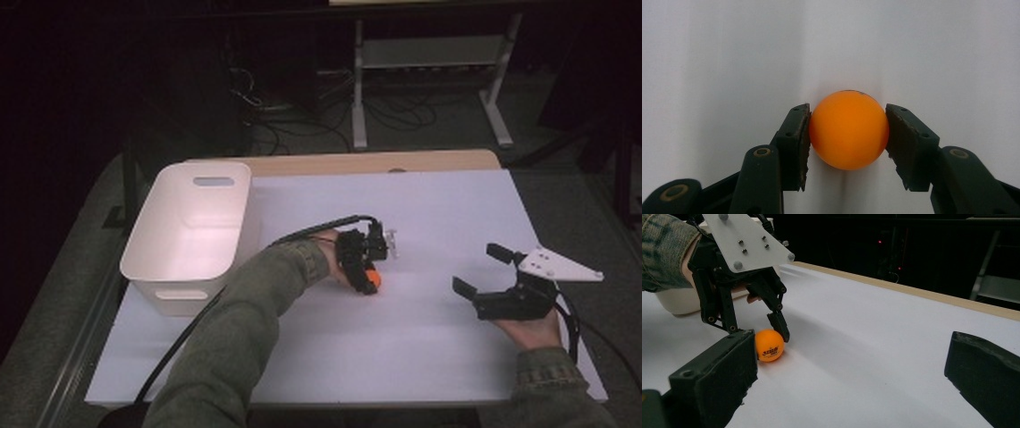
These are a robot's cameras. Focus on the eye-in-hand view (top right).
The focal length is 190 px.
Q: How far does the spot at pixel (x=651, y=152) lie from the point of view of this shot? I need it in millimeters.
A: around 128 millimeters
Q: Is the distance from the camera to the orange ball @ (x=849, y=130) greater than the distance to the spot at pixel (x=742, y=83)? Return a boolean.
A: false
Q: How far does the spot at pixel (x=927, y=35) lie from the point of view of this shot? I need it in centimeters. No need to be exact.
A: around 12 centimeters
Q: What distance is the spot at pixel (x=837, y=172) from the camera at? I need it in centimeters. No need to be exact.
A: around 12 centimeters
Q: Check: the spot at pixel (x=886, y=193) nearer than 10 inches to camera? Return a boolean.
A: true
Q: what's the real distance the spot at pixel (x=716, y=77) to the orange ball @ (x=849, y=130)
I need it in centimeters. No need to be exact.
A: around 10 centimeters
